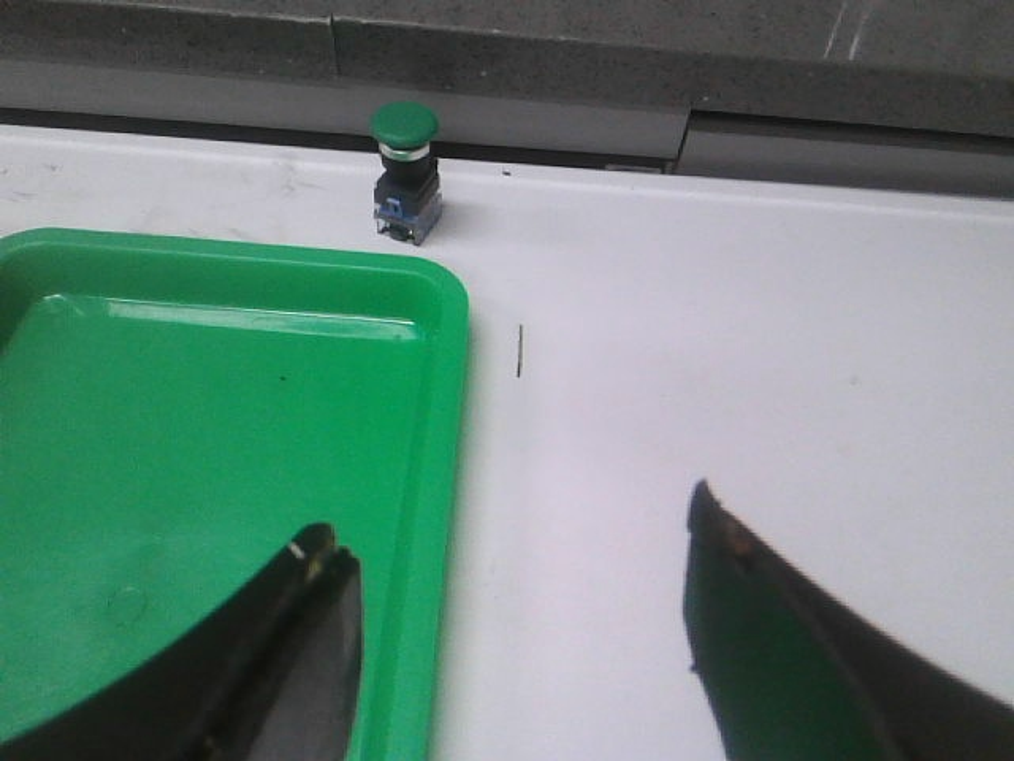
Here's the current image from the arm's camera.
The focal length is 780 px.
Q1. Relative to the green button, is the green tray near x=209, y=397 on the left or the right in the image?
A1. left

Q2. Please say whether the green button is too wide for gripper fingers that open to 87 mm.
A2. No.

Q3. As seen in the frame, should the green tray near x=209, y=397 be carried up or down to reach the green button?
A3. up

